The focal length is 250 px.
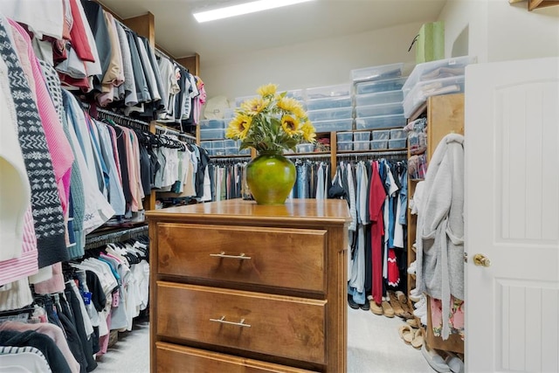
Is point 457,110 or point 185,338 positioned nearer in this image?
point 185,338

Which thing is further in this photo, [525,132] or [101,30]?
[101,30]

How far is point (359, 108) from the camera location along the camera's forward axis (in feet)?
8.86

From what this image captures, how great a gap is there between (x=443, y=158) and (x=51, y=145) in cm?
184

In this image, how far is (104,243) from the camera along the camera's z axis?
2.07 m

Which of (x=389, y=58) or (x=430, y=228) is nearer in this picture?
(x=430, y=228)

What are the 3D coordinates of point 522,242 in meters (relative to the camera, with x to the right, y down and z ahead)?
(1.20, 0.28, 1.26)

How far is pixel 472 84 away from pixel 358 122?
4.63 ft

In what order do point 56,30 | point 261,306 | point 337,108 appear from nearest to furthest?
point 261,306, point 56,30, point 337,108

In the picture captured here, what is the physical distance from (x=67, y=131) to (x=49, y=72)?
26 cm

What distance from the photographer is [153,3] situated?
227 centimetres

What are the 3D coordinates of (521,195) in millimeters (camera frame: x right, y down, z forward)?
(1194, 43, 1253)

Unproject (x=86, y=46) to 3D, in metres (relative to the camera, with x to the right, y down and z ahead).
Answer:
(-1.13, -0.81, 1.48)

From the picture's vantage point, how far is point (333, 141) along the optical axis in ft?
8.87

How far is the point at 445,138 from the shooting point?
4.95 ft

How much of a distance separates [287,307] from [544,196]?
54.3 inches

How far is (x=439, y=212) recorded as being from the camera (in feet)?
4.83

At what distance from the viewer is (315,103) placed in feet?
9.24

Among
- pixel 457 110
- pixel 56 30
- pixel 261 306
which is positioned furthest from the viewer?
pixel 457 110

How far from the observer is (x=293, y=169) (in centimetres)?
107

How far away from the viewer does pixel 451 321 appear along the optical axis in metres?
1.52

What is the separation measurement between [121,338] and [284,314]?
200cm

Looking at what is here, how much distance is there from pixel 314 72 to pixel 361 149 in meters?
1.22
